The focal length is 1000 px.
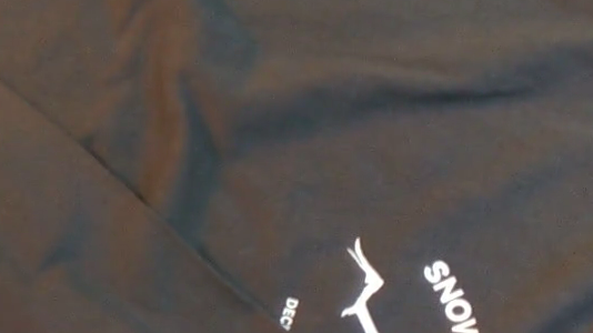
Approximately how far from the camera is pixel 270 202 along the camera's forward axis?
0.391m

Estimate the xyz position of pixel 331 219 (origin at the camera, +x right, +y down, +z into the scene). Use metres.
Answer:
(0.013, 0.020, 0.392)

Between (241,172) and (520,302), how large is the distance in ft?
0.379

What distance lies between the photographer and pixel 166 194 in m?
0.386

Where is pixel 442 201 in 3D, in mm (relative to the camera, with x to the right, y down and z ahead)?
(56, 14, 398)

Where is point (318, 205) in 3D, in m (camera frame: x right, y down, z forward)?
(0.008, 0.015, 0.393)

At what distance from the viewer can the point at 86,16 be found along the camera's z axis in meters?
0.408

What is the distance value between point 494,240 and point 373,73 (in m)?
0.080

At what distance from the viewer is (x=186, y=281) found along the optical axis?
37.6 cm

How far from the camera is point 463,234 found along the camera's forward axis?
0.395 m

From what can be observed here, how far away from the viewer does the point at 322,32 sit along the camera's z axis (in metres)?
0.417

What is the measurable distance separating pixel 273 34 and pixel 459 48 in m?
0.074

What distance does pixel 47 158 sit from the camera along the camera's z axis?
1.257ft

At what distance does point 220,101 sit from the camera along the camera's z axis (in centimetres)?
39.9

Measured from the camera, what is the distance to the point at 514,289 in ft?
1.274

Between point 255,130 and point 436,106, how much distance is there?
0.073 m

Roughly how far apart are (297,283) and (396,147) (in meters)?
0.068

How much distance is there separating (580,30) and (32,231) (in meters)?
0.230
